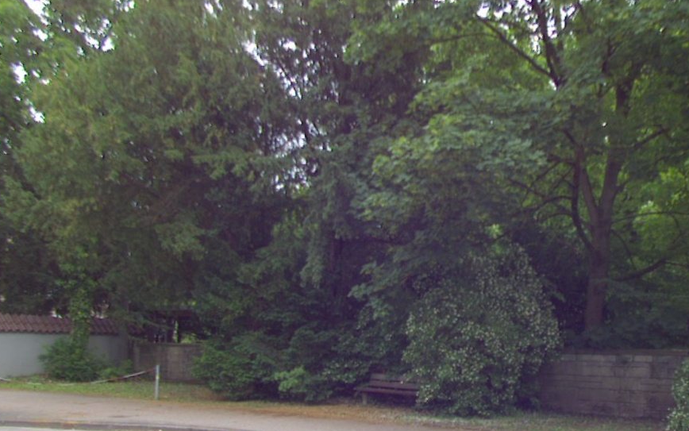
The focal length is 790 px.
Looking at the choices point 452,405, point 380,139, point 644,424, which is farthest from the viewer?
point 452,405

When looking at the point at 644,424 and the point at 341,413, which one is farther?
the point at 341,413

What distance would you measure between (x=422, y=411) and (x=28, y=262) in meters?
16.5

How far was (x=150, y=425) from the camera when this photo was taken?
13.1 meters

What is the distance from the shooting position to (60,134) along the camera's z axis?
1769cm

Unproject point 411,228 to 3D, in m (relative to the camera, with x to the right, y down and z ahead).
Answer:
(1.31, 0.25, 15.22)

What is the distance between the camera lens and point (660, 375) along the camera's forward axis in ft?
45.9

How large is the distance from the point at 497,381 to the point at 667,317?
3.61m

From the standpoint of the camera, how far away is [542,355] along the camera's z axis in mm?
14445

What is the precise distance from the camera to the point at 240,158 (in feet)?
54.6

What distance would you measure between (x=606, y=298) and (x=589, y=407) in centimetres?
236

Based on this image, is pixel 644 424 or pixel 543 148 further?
pixel 644 424

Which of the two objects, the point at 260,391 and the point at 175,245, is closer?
the point at 175,245

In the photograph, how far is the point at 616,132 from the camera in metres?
12.9

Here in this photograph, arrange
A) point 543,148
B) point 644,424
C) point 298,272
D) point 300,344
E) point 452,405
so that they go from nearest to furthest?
point 543,148 < point 644,424 < point 452,405 < point 300,344 < point 298,272

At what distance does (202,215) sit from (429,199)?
814 cm

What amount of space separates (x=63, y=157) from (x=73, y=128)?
21.3 inches

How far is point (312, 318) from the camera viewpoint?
58.8ft

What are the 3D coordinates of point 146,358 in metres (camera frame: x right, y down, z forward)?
(-6.53, 4.62, 26.58)

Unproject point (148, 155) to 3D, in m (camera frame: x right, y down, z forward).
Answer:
(-4.52, -1.31, 19.14)

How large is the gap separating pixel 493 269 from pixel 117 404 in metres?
8.63

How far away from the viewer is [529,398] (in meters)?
14.8

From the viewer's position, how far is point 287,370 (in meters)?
17.4
